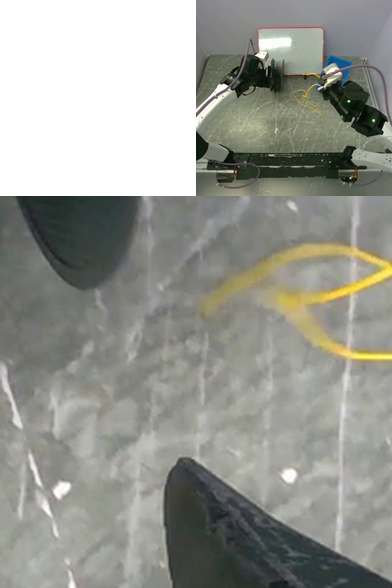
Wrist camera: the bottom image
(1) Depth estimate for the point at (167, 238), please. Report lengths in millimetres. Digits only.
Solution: 392
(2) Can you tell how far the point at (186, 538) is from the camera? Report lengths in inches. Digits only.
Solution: 5.2
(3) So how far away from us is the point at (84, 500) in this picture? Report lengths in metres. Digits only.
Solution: 0.377
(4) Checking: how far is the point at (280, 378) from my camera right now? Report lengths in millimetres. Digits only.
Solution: 412
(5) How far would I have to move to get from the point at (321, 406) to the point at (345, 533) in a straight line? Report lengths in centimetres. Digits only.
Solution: 6.3
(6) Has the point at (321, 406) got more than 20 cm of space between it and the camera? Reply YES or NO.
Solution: YES
